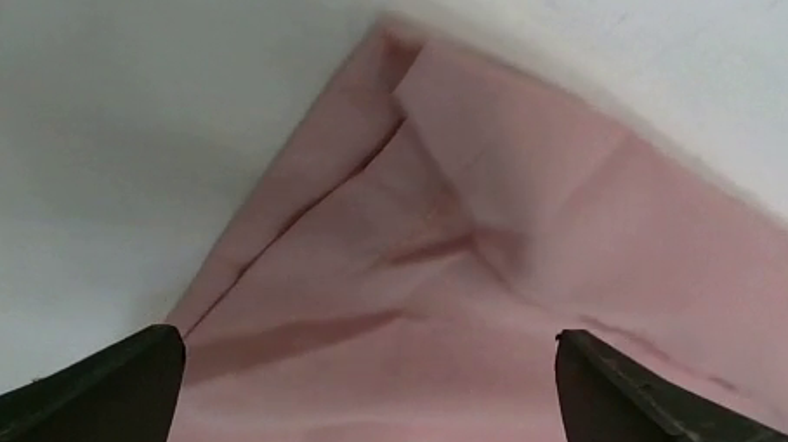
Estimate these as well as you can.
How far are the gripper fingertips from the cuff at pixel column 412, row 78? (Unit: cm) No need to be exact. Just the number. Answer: 6
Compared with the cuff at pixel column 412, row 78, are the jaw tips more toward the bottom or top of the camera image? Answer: bottom
